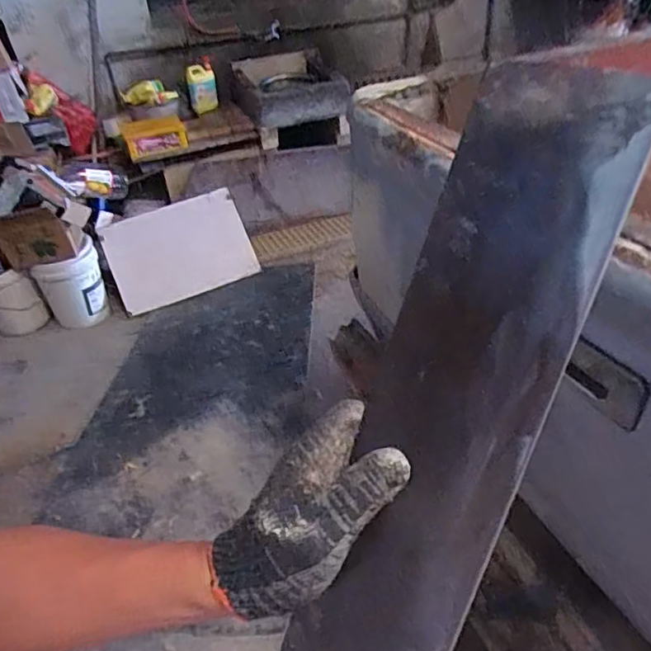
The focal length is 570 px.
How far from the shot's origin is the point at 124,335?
2.052 metres

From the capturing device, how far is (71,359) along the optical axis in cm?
192.5

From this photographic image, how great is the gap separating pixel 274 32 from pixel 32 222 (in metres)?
1.011

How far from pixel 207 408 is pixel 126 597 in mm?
1576

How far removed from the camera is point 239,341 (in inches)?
83.00

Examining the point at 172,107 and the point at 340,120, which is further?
the point at 340,120

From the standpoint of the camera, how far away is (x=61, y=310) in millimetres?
1936

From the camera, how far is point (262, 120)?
2.163 meters

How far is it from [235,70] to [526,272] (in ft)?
6.404

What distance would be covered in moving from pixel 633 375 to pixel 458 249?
1.404 feet

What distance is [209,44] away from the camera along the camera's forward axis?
6.162 ft

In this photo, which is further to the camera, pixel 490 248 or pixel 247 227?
pixel 247 227

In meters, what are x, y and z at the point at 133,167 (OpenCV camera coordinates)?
(-0.641, -0.522, 1.898)

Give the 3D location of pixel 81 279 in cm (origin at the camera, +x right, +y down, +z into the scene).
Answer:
(-81.9, -15.3, 189.6)

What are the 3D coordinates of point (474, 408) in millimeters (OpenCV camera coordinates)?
(76, 43, 294)

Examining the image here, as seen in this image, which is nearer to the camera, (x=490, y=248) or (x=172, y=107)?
(x=490, y=248)

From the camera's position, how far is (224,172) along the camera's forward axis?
7.219 ft

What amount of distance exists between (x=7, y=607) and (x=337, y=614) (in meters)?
0.202

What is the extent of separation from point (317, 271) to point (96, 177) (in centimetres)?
101.0

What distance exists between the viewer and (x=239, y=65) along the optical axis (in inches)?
78.89

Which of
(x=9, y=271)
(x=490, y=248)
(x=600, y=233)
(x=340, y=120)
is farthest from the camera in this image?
(x=340, y=120)

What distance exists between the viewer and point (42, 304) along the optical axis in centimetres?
190.3

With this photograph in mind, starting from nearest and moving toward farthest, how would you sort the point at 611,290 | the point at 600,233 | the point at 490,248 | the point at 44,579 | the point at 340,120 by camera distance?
the point at 600,233 → the point at 490,248 → the point at 44,579 → the point at 611,290 → the point at 340,120
